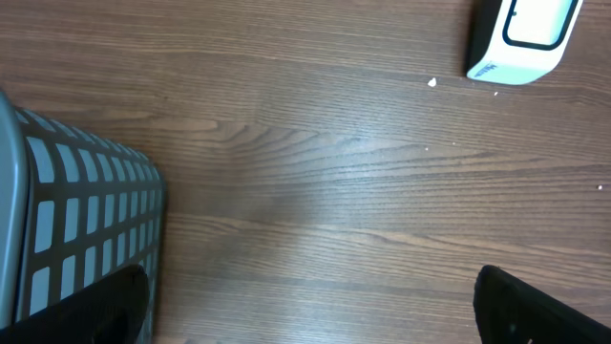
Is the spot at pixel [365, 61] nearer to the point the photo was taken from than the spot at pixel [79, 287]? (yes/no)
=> No.
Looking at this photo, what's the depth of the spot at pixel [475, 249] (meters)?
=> 0.417 m or so.
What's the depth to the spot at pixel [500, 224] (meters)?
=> It's 0.418 m away.
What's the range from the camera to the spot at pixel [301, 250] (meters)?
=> Its depth is about 0.408 m.
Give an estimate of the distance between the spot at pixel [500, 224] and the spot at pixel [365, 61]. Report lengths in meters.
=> Somewhere around 0.286 m.
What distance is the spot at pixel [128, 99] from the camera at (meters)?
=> 0.400 m or so.
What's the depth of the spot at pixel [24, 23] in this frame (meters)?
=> Looks like 0.395 m.
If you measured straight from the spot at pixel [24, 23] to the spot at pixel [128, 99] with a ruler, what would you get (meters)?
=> I'd say 0.163 m.
